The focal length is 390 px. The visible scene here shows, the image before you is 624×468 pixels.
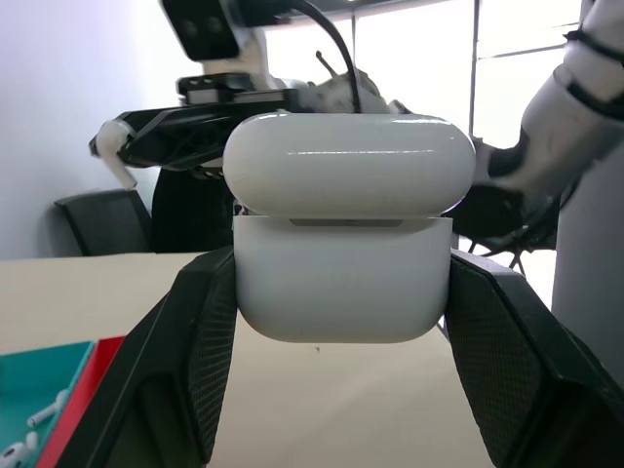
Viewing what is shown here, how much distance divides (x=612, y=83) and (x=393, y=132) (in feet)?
0.87

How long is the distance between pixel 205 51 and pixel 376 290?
0.18 metres

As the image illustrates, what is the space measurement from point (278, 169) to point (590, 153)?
310mm

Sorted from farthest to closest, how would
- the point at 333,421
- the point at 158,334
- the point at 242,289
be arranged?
the point at 333,421 → the point at 242,289 → the point at 158,334

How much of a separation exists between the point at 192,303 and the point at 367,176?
4.1cm

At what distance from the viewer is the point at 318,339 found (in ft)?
0.29

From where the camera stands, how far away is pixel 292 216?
83 millimetres

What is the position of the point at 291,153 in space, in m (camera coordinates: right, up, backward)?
(-0.004, 0.016, -0.077)

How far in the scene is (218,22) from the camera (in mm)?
194

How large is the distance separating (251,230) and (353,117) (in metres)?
0.03

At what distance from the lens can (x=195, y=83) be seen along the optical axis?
0.22 meters

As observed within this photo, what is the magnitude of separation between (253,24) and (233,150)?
0.17 meters

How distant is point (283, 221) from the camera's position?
0.280 feet

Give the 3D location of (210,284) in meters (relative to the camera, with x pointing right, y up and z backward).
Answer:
(-0.020, -0.010, -0.075)

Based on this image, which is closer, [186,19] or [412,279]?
[412,279]

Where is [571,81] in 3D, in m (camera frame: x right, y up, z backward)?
(0.186, 0.110, -0.271)

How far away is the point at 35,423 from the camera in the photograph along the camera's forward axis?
280 mm

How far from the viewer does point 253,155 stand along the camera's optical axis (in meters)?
0.08

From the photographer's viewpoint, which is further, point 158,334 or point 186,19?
point 186,19

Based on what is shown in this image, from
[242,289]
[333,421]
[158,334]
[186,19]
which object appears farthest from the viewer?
[333,421]

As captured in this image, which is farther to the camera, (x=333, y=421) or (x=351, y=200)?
(x=333, y=421)

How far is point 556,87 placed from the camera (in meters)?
0.28

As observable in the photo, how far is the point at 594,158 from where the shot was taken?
0.964ft
